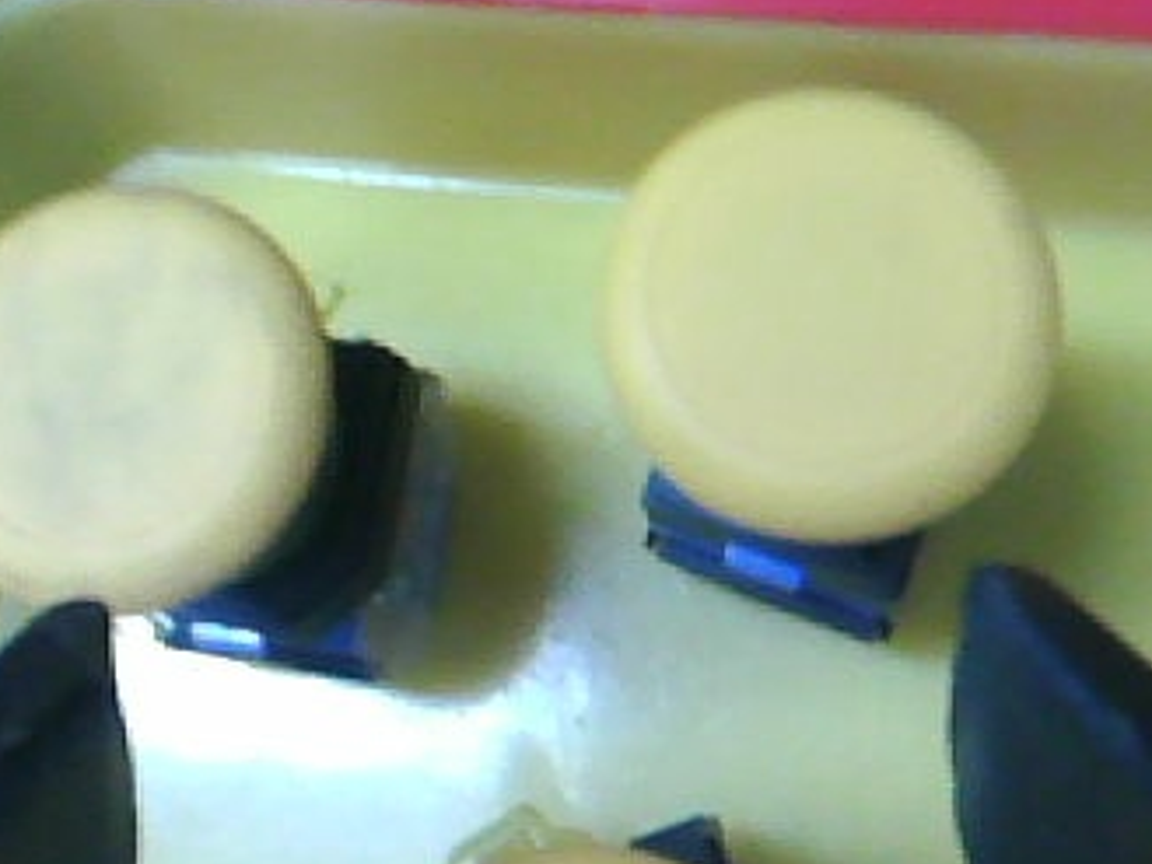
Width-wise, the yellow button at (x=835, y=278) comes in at 3.7 centimeters.
